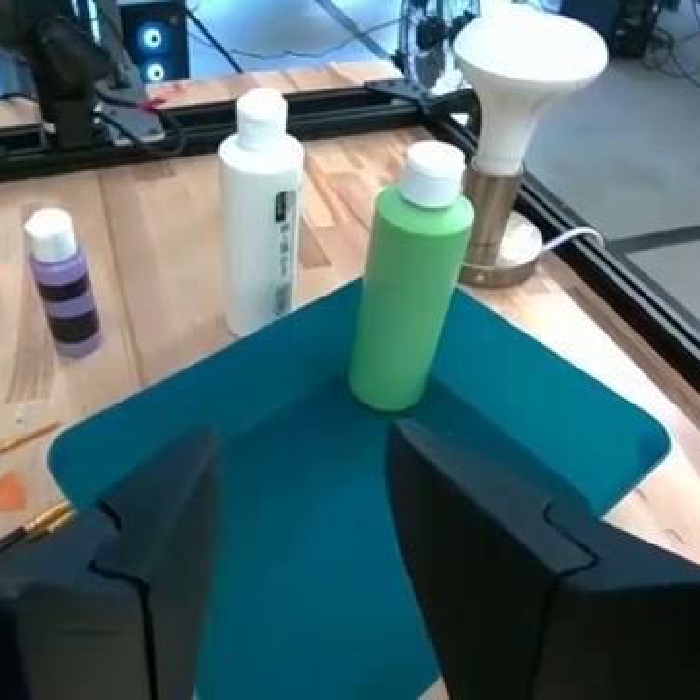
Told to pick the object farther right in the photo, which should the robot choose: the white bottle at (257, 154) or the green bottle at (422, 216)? the green bottle
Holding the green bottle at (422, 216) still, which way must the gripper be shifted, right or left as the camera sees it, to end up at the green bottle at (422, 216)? right
